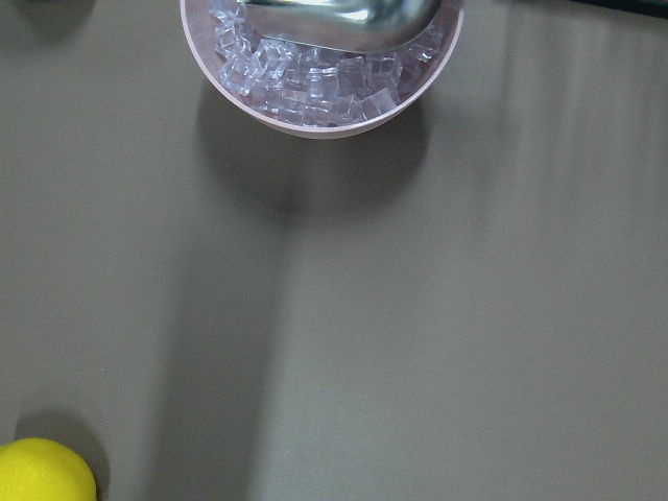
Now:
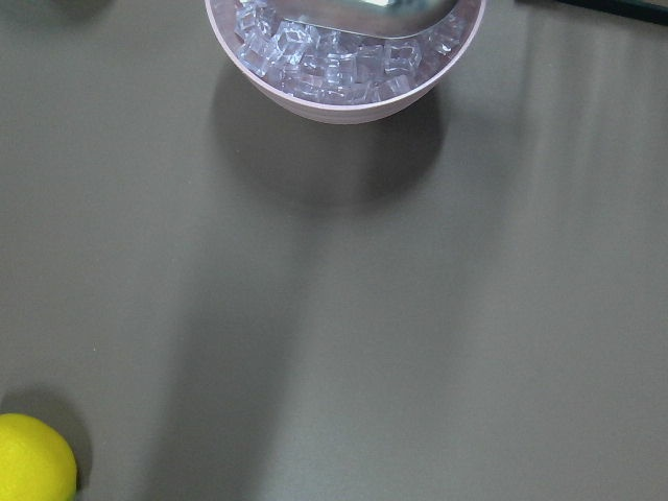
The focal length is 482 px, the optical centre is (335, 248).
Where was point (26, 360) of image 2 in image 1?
[36, 384]
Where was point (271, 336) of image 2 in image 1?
[271, 346]
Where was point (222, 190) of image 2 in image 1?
[213, 206]
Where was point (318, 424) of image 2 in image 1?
[322, 426]
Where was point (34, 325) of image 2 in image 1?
[40, 349]
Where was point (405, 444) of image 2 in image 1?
[405, 439]
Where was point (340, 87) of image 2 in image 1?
[324, 101]
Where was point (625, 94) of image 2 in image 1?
[605, 87]
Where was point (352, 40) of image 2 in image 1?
[333, 53]
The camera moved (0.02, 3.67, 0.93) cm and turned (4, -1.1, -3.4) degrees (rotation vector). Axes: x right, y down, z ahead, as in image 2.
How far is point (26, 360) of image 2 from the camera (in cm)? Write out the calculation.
Same point in image 1: (36, 384)
Lens distortion: small
Corrected for the turn = (36, 384) rotated by (-4, 1.1, 3.4) degrees = (34, 401)
Parallax in y = 401 − 360 = 41 px
Pixels from centre = 401 − 248 = 153 px
Depth = (focal length × move down − pixels from centre × move ahead) ÷ parallax = (482 × 3.67 − 153 × 0.93) ÷ 41 = (1768.94 − 142.29) ÷ 41 = 1626.65 ÷ 41 = 39.7 cm
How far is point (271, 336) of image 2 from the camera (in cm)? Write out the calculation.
Same point in image 1: (271, 346)
Lens distortion: small
Corrected for the turn = (271, 346) rotated by (-4, 1.1, 3.4) degrees = (273, 378)
Parallax in y = 378 − 336 = 42 px
Pixels from centre = 378 − 248 = 130 px
Depth = (focal length × move down − pixels from centre × move ahead) ÷ parallax = (482 × 3.67 − 130 × 0.93) ÷ 42 = (1768.94 − 120.9) ÷ 42 = 1648.04 ÷ 42 = 39.2 cm
